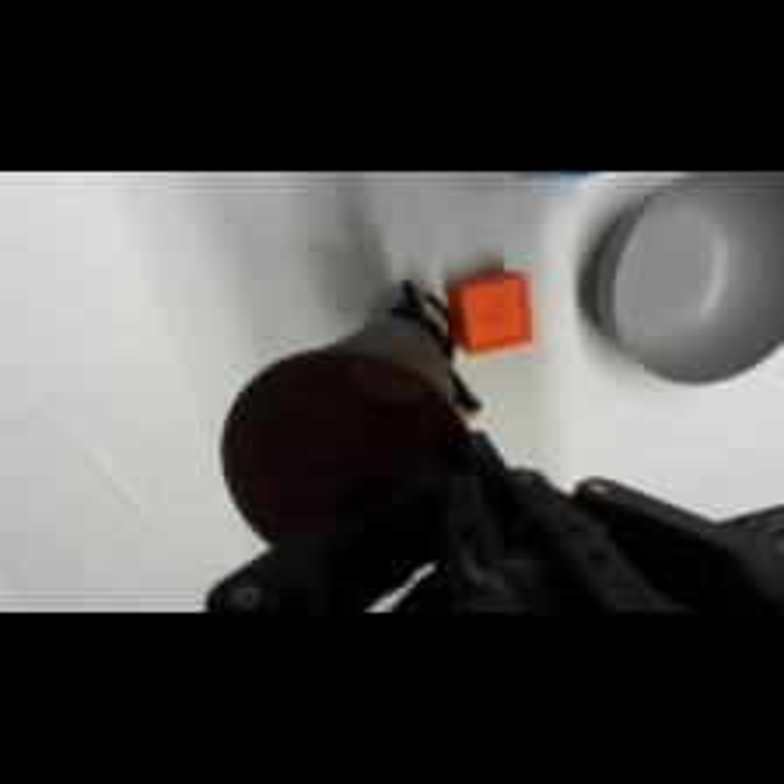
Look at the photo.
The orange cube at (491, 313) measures 6.1 cm across.
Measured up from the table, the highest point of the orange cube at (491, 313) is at 4.6 cm.
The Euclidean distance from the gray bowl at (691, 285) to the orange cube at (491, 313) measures 20.3 cm.
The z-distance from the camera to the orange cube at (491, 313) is 33.7 cm.
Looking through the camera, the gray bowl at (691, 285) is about 38.6 cm away.
